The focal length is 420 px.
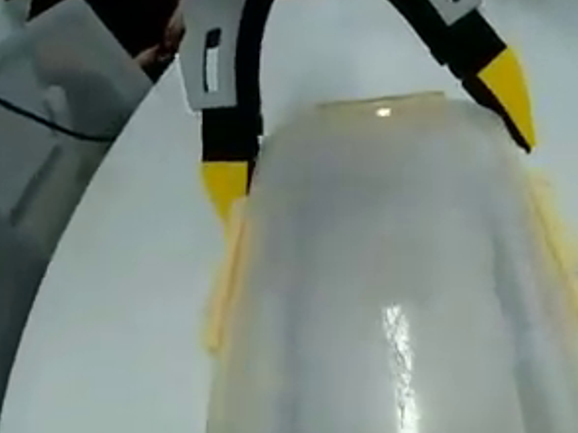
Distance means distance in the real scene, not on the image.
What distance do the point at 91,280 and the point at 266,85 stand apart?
239 mm

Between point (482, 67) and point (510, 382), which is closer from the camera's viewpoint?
point (510, 382)

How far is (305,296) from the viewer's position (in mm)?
110

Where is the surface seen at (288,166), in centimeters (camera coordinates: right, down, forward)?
(-0.1, -1.8, 14.8)

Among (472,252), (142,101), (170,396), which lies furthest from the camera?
(142,101)

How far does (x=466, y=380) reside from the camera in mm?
79

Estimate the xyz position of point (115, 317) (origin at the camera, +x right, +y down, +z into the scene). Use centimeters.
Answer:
(-11.0, 5.7, 23.7)

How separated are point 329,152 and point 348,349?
2.91 inches

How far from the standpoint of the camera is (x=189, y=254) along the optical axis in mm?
255

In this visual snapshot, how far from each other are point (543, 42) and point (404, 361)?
0.426 meters

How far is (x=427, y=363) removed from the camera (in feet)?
0.280

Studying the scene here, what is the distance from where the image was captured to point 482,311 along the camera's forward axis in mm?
88

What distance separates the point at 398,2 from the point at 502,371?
0.154 metres

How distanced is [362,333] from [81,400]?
0.190 metres

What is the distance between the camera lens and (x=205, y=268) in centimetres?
24.3

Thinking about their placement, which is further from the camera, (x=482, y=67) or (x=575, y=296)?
(x=482, y=67)

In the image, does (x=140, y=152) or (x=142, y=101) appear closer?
(x=140, y=152)

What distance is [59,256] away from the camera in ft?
0.982

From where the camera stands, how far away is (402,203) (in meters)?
0.121

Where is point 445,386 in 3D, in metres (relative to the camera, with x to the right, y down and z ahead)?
(0.033, 0.037, 0.080)

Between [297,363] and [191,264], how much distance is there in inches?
6.45

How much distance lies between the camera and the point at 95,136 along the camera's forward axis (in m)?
0.431

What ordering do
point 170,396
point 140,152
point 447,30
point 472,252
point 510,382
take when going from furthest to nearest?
point 140,152 > point 170,396 > point 447,30 > point 472,252 > point 510,382
